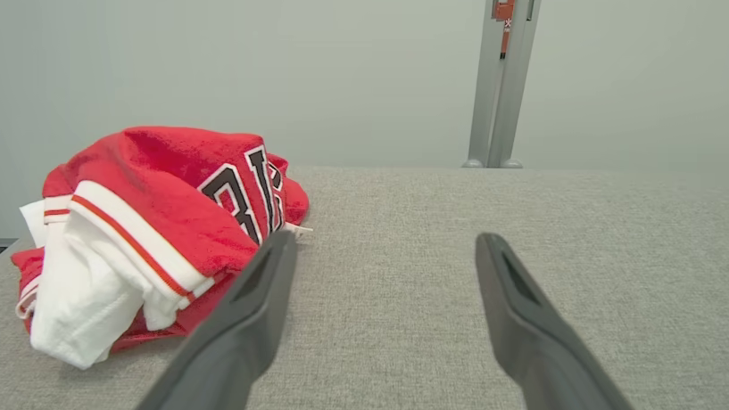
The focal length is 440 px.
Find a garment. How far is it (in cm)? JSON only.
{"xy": [149, 238], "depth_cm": 20.6}
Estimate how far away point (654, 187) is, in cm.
39.7
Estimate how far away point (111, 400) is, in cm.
21.2
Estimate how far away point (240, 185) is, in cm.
23.8
